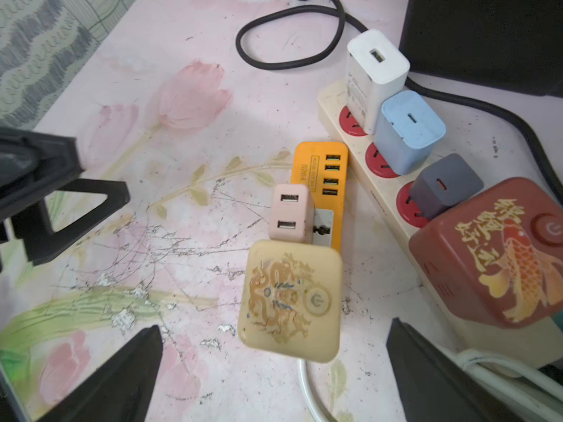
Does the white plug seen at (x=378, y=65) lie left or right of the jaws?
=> right
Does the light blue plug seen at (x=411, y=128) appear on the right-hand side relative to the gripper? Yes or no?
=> yes
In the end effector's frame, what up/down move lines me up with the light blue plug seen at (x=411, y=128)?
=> up 55 mm
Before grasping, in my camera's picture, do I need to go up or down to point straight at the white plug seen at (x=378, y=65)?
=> up
